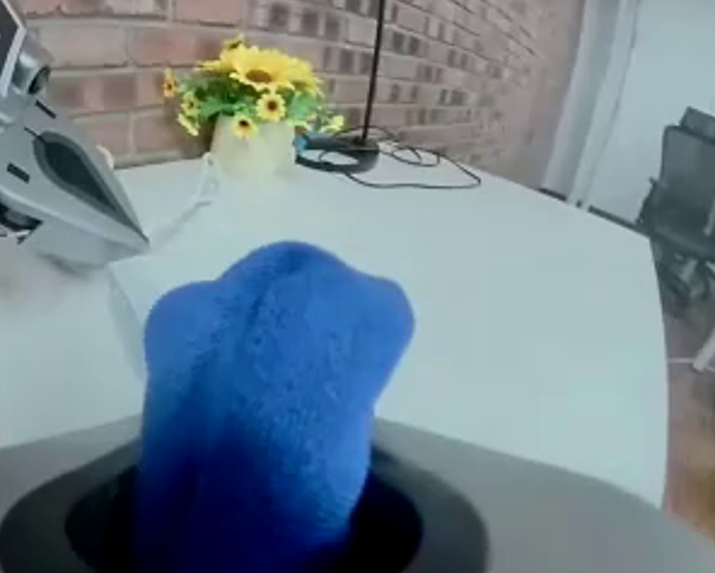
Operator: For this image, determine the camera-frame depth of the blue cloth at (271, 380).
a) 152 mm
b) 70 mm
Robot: b
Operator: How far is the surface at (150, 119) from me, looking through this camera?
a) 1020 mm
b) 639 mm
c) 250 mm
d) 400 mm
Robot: d
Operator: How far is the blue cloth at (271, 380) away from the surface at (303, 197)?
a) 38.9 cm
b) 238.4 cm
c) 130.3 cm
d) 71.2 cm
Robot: a
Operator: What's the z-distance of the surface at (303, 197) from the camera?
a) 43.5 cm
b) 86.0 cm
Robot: a
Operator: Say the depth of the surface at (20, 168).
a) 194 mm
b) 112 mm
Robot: b
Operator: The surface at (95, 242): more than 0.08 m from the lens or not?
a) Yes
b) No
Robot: a
